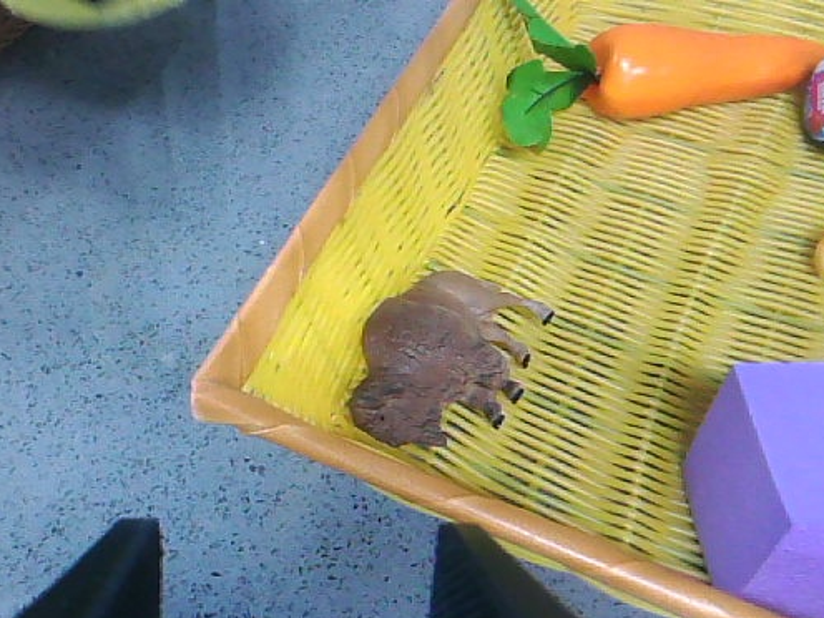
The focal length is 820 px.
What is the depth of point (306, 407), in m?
0.277
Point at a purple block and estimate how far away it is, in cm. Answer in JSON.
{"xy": [760, 465], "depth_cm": 24.0}
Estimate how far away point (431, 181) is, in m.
0.344
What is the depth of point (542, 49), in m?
0.380
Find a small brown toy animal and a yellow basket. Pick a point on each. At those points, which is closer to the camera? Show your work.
Small brown toy animal: at (431, 339), depth ≈ 29.1 cm
Yellow basket: at (667, 231), depth ≈ 37.0 cm
Depths: 29.1 < 37.0
Closer: small brown toy animal
